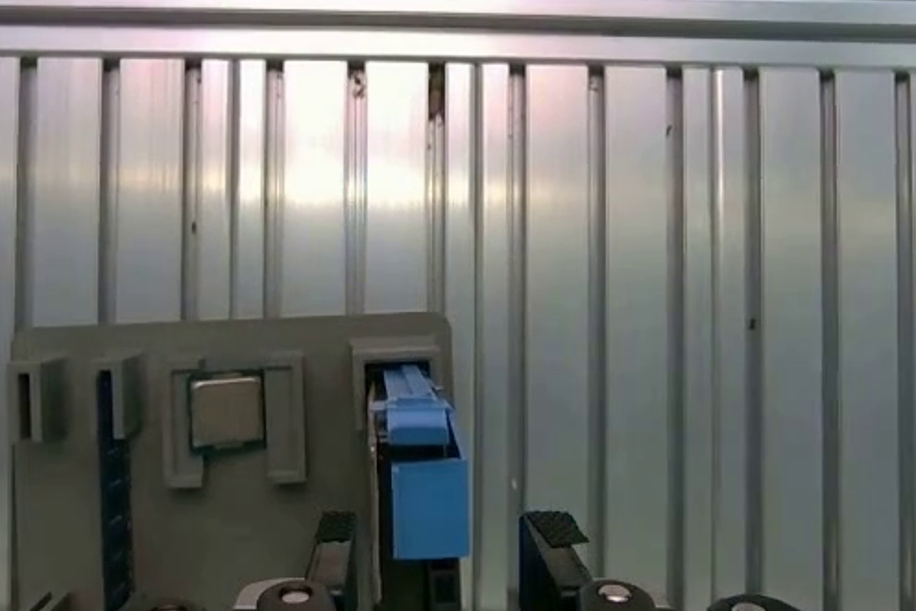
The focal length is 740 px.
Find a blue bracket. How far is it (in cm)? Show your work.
Location: (429, 479)
Endpoints: (390, 463), (464, 459)
Span in pixels = sqrt((464 - 390)**2 + (463 - 459)**2) = 74 px
Physical span ~ 2.0 cm
Depth = focal length * physical span / span in pixels = 740 * 2.0 / 74 = 20.0 cm
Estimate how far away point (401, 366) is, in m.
0.319
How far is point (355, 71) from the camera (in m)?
0.370
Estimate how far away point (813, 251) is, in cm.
36.9
